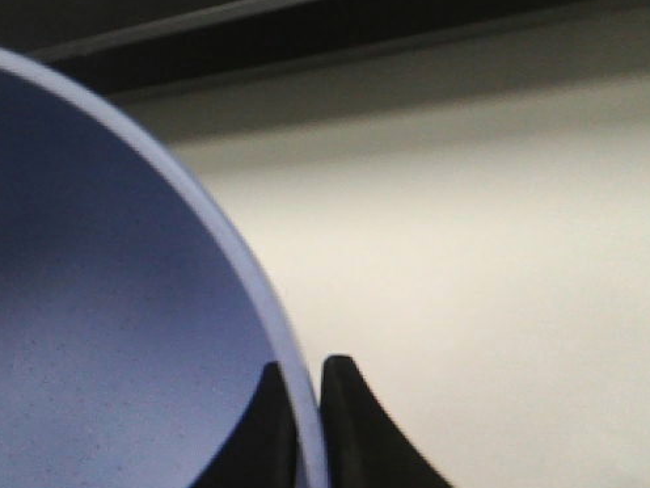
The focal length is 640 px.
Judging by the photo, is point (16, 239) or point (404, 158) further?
point (404, 158)

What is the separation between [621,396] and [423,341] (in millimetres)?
98

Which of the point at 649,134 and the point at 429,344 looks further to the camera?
the point at 429,344

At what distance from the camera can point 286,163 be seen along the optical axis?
0.35m

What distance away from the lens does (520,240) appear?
324 millimetres

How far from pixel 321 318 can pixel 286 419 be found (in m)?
0.27

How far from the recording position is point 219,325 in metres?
0.14

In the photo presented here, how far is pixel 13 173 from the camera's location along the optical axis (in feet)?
0.46

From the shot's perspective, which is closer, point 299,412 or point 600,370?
point 299,412

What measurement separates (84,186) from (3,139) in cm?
1.9

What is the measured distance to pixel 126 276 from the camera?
0.483ft

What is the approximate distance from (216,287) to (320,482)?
0.195ft

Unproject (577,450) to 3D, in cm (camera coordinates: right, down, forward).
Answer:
(12.7, 10.4, 33.2)

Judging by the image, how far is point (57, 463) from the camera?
15.4 cm

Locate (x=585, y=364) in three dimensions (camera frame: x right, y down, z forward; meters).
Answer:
(0.129, 0.059, 0.324)

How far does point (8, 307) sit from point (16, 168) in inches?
1.46

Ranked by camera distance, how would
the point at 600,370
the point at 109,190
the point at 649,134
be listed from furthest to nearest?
the point at 600,370 > the point at 649,134 > the point at 109,190

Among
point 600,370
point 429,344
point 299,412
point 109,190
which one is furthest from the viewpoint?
point 429,344

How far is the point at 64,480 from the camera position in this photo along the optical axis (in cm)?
15.4

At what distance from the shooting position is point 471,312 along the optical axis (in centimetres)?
33.7

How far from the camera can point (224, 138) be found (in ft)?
1.19

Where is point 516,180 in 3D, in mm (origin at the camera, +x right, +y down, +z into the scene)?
(95, -31, 319)
